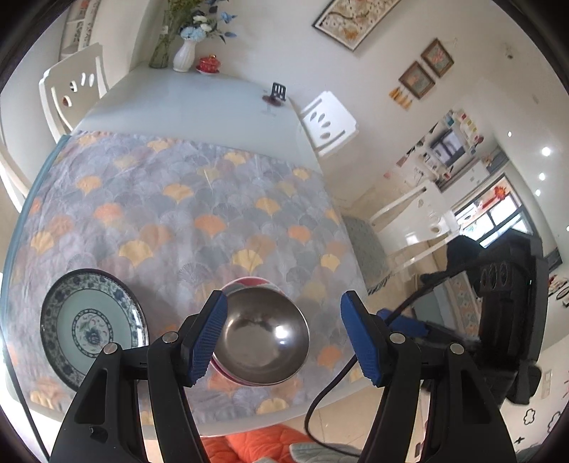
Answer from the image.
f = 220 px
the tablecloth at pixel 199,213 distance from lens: 37.8 centimetres
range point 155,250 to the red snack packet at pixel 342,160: Red snack packet not found
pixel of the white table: 199,103
